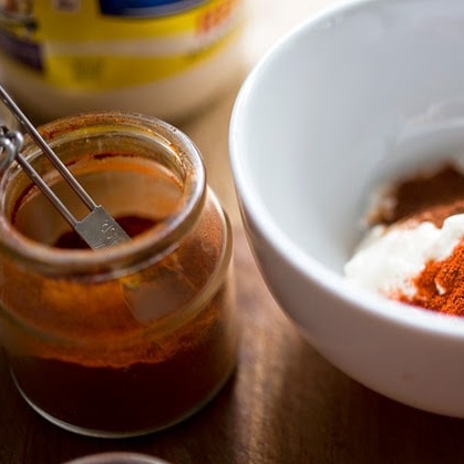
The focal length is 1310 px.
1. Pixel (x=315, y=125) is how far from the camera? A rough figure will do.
37 cm
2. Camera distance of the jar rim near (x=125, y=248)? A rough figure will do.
31 cm
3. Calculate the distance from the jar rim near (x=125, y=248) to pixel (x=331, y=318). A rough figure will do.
5 cm
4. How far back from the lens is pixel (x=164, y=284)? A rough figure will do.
33 cm
